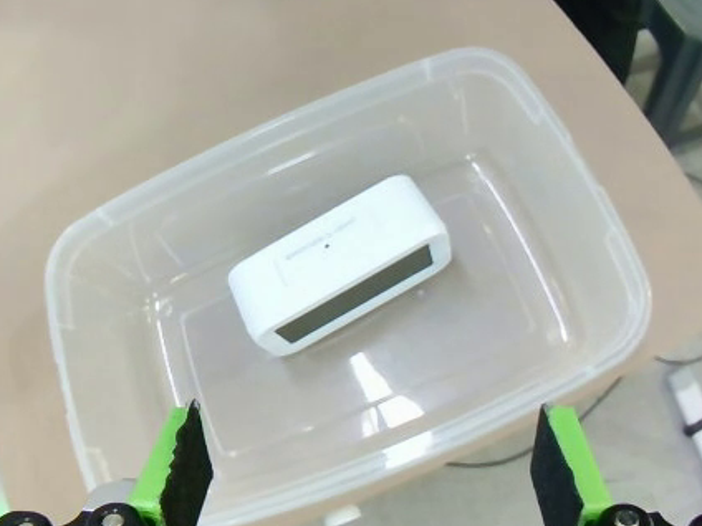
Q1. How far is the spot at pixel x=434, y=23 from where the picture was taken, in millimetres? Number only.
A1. 484

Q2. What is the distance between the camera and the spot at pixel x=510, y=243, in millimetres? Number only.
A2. 409

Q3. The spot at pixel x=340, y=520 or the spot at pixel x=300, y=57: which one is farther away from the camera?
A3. spot at pixel x=340, y=520

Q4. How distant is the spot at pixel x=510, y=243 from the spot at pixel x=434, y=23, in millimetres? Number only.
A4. 209

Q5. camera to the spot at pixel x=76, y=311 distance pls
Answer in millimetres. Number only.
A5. 362

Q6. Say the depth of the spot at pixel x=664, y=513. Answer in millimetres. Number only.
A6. 1085

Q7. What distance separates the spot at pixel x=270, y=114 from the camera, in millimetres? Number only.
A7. 484

